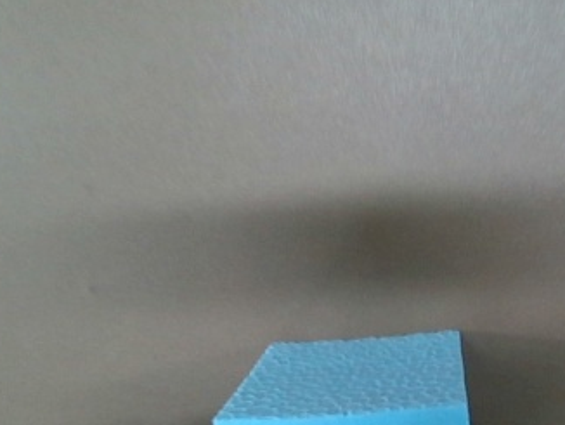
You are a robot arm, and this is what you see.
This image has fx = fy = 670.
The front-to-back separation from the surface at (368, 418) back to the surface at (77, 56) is 6.7 centimeters.
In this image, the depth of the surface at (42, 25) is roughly 21.2 centimeters.
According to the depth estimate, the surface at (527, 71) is 18.3 centimeters from the camera.
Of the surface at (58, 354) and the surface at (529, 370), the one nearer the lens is the surface at (529, 370).
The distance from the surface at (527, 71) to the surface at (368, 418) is 10.6 centimeters.
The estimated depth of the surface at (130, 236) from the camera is 21.7 centimeters.
